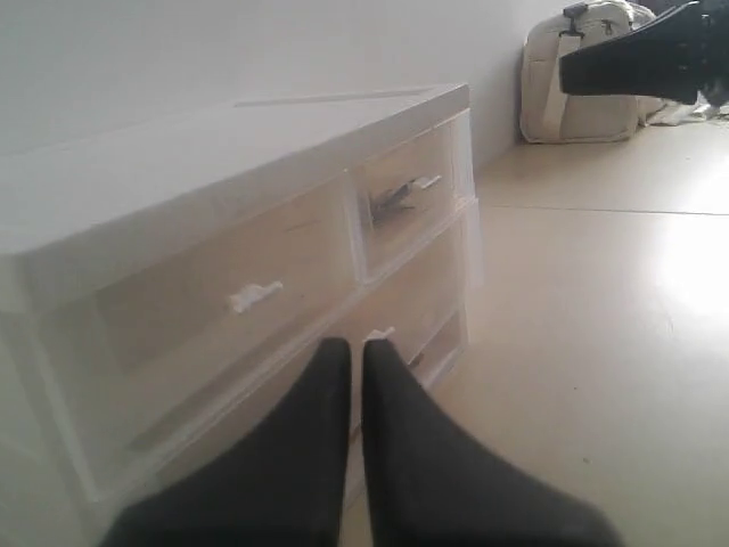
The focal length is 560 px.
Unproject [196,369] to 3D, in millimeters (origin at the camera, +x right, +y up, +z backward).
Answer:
(-70, -51, -236)

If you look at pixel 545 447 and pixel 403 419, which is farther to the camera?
pixel 545 447

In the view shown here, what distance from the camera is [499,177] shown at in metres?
1.05

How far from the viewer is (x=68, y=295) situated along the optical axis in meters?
0.18

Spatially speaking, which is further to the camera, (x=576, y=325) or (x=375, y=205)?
(x=576, y=325)

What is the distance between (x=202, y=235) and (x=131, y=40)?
31.4 centimetres

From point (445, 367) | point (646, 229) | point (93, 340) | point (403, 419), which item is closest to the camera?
point (403, 419)

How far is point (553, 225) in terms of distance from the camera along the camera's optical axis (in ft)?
2.56

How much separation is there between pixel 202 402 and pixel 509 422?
26.2 centimetres

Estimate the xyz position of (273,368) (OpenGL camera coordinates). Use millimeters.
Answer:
(-43, -58, -271)

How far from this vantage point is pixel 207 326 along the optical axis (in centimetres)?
24.2

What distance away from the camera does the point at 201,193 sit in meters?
0.22

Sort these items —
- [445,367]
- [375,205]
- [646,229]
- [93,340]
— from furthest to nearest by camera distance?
[646,229] > [445,367] > [375,205] > [93,340]

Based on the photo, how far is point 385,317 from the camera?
0.37 m

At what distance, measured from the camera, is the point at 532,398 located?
1.442ft

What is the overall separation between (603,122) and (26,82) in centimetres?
110.3

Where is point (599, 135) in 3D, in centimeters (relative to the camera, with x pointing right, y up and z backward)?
(50.7, 24.2, -120.7)

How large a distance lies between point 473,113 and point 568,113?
28.6cm

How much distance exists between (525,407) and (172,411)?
0.29 meters

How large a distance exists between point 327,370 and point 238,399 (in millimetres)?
166

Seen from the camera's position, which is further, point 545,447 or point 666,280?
point 666,280

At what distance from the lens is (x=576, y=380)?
0.45m

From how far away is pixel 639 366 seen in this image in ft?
1.50
